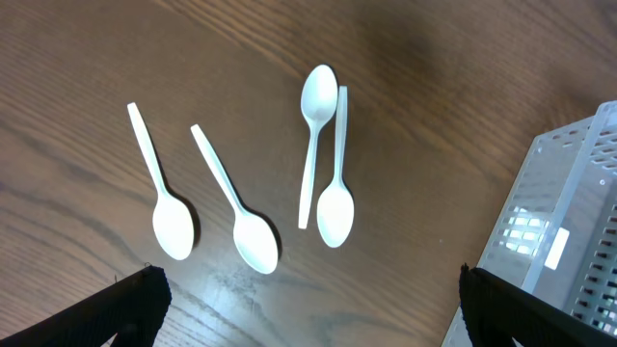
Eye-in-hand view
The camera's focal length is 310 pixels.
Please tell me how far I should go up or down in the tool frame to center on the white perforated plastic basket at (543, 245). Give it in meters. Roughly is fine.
down: 0.09 meters

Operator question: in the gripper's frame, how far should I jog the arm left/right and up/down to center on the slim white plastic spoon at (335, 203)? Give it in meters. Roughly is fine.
right: 0.02 meters, then down: 0.09 meters

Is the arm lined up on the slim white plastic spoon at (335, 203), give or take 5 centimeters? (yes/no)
no

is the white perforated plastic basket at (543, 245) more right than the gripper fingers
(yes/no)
yes

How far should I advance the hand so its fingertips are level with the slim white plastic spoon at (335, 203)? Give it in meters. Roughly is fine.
0.20 meters

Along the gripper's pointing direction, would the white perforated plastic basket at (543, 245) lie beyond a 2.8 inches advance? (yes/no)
yes

